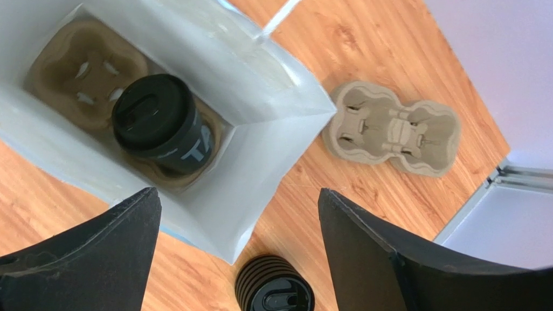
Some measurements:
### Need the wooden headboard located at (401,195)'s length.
I don't see the wooden headboard anywhere in the frame.

### Across, is the takeout coffee located at (158,123) bigger than 4.1 cm? True or false?
true

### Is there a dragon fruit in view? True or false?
false

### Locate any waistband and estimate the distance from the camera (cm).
I don't see the waistband anywhere in the frame.

